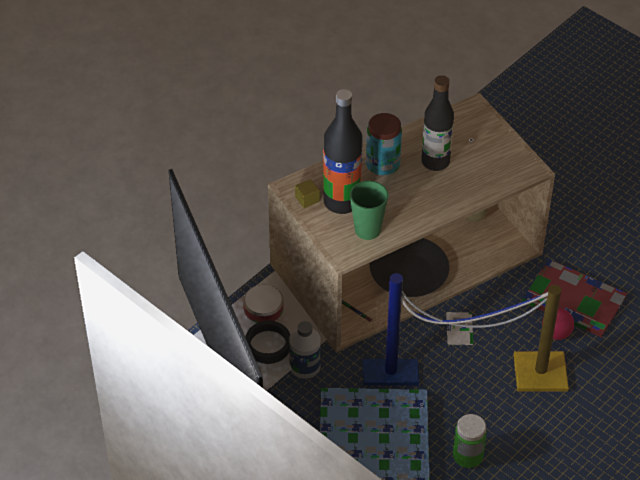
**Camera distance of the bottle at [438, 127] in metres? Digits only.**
3.42

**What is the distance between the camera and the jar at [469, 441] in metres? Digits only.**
3.28

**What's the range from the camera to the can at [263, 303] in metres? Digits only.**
3.58

